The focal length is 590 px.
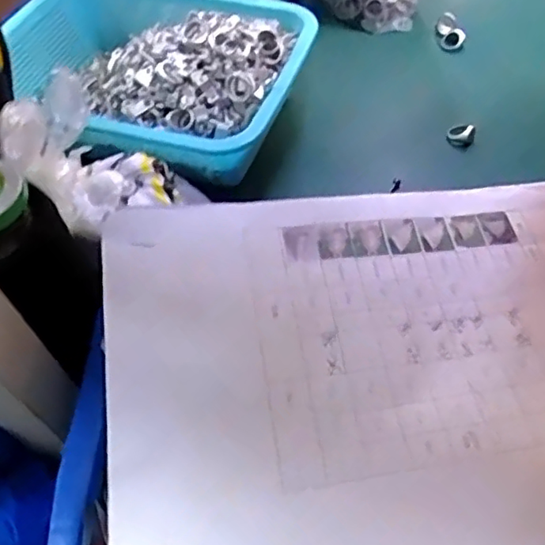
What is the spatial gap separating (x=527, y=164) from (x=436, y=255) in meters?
0.212

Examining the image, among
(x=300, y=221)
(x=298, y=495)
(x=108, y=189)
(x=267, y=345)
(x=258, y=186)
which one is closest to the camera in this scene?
(x=298, y=495)

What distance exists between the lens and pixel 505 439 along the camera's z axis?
26.2cm

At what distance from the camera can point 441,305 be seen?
0.305 metres

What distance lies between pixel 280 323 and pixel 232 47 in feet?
0.903

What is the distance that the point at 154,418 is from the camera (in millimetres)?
262

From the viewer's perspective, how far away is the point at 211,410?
0.266 metres

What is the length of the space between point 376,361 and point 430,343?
1.20 inches

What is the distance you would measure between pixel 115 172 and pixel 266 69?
165 mm

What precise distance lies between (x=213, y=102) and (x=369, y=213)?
198 mm

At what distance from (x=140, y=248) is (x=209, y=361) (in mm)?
72

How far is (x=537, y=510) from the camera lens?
243 millimetres

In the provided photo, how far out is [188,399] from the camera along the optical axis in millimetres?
267

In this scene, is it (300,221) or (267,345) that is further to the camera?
(300,221)

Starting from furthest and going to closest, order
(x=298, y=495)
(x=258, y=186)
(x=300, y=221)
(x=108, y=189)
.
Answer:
(x=258, y=186)
(x=108, y=189)
(x=300, y=221)
(x=298, y=495)

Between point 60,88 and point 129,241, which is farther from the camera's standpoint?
point 60,88

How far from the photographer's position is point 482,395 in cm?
27.6

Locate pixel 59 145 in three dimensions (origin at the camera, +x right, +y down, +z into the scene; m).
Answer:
(-0.134, -0.080, 0.375)

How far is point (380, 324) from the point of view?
0.294m

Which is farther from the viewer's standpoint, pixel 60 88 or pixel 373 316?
pixel 60 88

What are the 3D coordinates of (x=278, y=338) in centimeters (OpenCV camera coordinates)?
(0.3, 3.2, 28.6)

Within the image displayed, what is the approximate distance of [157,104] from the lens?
18.55 inches

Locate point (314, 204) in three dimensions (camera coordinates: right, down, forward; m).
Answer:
(0.024, -0.038, 0.328)
